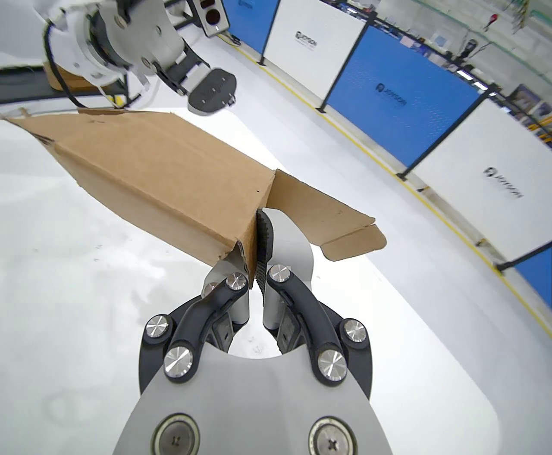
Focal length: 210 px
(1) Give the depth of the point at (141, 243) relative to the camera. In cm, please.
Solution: 30.8
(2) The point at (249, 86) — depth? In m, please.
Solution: 2.576
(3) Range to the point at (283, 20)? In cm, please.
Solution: 280.6
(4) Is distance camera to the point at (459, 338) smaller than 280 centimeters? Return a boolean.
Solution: True
